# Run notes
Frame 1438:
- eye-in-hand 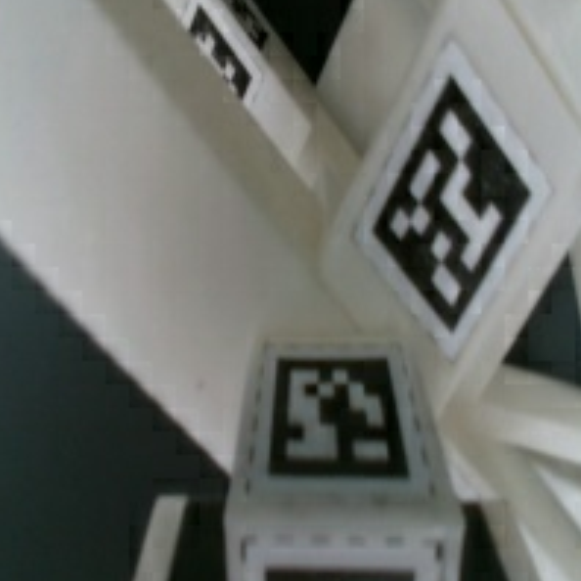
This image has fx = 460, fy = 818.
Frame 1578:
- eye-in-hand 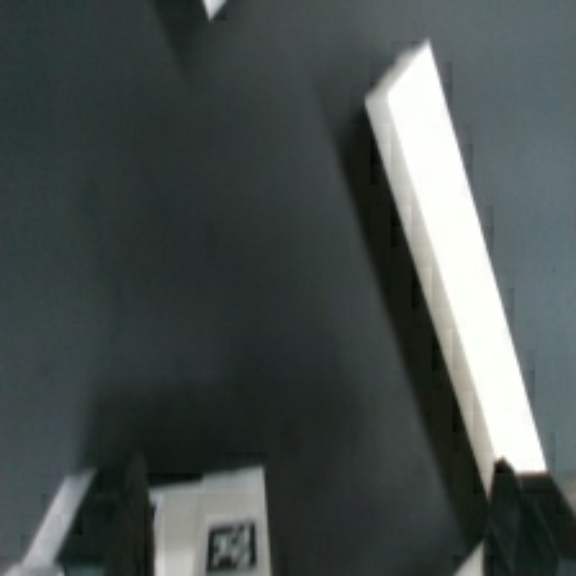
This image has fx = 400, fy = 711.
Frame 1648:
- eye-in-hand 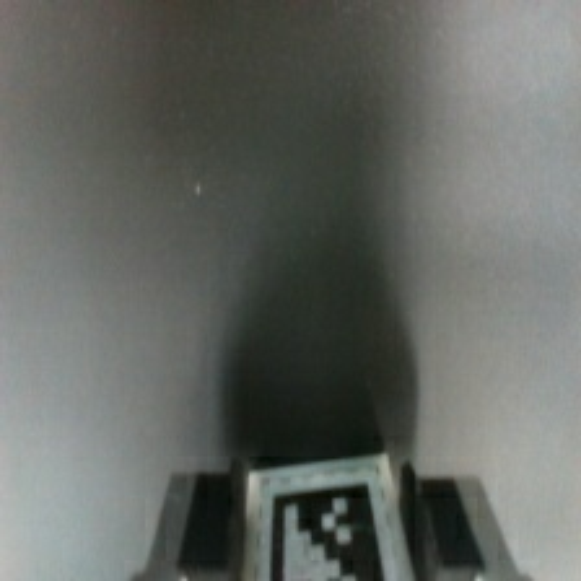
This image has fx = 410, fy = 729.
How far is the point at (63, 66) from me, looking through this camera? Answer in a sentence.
The camera is 7.5 cm from the point at (63, 66).
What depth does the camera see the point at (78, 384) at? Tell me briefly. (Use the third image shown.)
Approximately 8.7 cm.
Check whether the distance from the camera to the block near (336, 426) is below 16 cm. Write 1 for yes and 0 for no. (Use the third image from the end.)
1
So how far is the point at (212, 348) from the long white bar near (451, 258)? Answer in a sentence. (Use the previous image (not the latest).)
It comes to 11.2 cm.
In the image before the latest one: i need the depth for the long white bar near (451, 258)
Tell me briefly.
17.8 cm or so.
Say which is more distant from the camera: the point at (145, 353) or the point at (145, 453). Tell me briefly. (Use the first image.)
the point at (145, 453)
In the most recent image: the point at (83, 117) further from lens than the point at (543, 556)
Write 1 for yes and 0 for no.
0
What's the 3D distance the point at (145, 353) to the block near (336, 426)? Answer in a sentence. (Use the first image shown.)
It comes to 4.2 cm.
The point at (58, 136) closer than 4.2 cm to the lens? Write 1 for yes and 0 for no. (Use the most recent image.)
0
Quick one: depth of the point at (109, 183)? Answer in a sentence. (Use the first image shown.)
It's roughly 8.4 cm from the lens.
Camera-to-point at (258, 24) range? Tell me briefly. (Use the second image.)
Around 18.4 cm.
